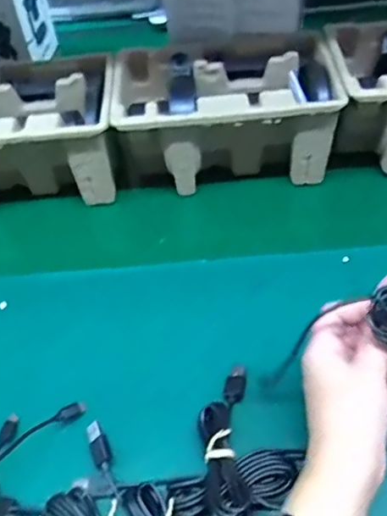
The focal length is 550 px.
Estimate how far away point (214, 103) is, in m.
0.543
